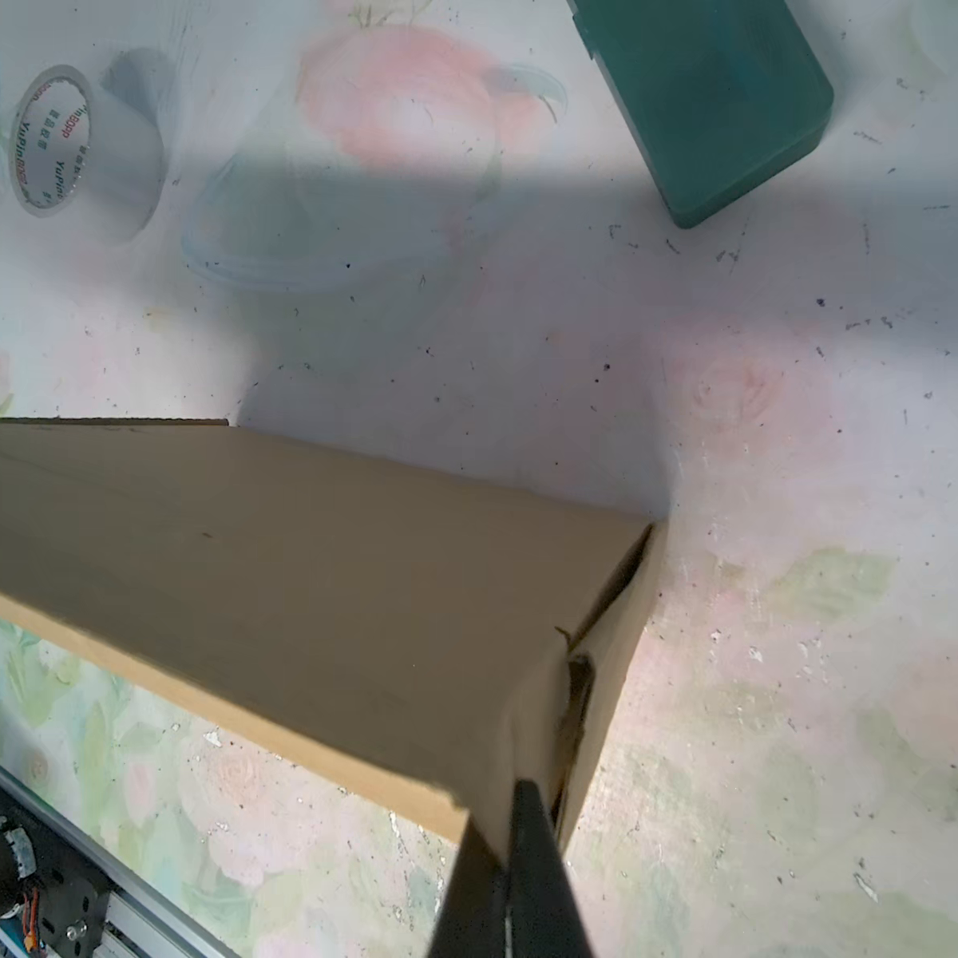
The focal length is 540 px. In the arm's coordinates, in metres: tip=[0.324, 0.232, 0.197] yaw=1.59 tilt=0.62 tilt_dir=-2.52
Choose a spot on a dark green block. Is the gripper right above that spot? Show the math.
Dark green block: pixel (724, 94)
Where the gripper would land: (535, 758)
Error right in the image ≈ 0.043 m
Error up in the image ≈ 0.217 m
Image right, in the arm's axes = (cos(yaw), sin(yaw)) = (cos(1.59), sin(1.59)) = (-0.019, 1.000)
Image up, in the arm's axes = (-sin(yaw), cos(yaw)) = (-1.000, -0.019)
Move = error right × image right + error up × image up = 0.043 × (-0.019, 1.000) + 0.217 × (-1.000, -0.019) = (-0.218, 0.039) m
Target = tip + move = (0.324, 0.232) + (-0.218, 0.039) = (0.106, 0.271) m
Length of the move = √((-0.218)² + 0.039²) = 0.221 m
Lined up (within 0.02 m)? 0.221 ≥ 0.02, so no
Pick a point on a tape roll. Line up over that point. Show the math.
Tape roll: pixel (85, 154)
Where the gripper would land: (535, 758)
Error right in the image ≈ -0.332 m
Error up in the image ≈ 0.267 m
Image right, in the arm's axes = (cos(yaw), sin(yaw)) = (cos(1.59), sin(1.59)) = (-0.019, 1.000)
Image up, in the arm's axes = (-sin(yaw), cos(yaw)) = (-1.000, -0.019)
Move = error right × image right + error up × image up = -0.332 × (-0.019, 1.000) + 0.267 × (-1.000, -0.019) = (-0.261, -0.337) m
Target = tip + move = (0.324, 0.232) + (-0.261, -0.337) = (0.063, -0.105) m
Length of the move = √((-0.261)² + (-0.337)²) = 0.426 m
Lined up before moving (within 0.02 m)? 0.426 ≥ 0.02, so no
